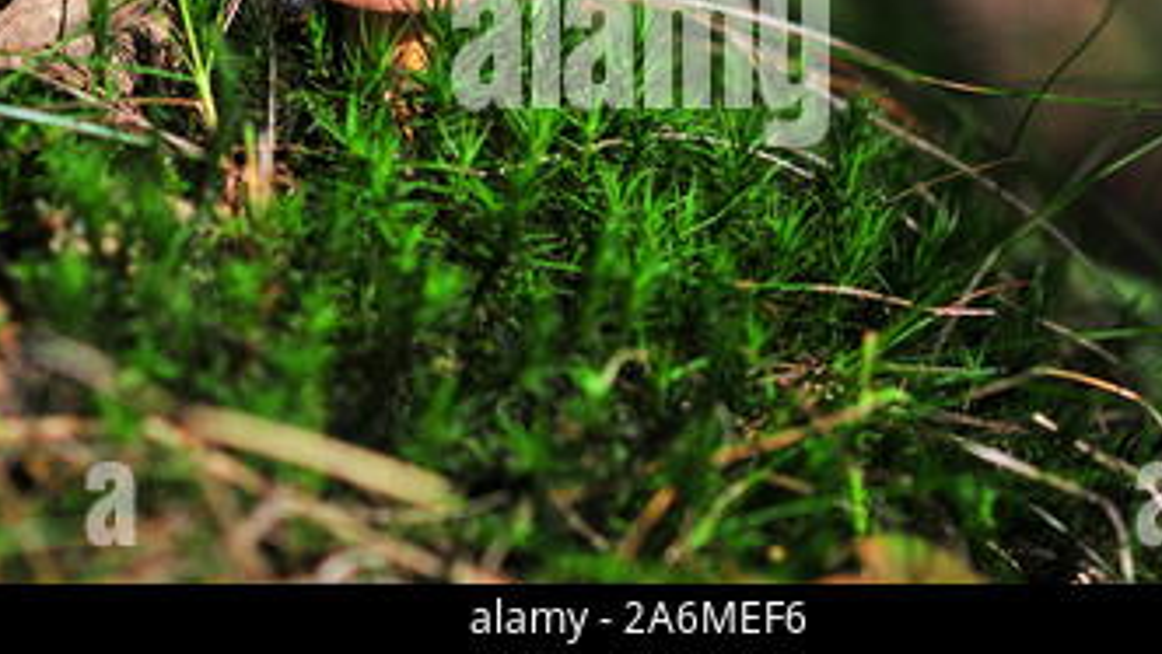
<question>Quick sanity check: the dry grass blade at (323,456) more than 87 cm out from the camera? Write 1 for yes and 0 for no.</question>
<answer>0</answer>
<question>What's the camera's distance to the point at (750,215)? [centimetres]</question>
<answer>around 41.7 cm</answer>
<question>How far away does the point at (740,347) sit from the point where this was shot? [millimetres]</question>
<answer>around 381 mm</answer>
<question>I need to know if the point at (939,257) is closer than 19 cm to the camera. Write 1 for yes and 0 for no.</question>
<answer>0</answer>
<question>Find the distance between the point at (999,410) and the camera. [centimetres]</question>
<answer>around 40.7 cm</answer>
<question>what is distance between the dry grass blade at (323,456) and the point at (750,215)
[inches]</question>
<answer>around 4.1 in</answer>
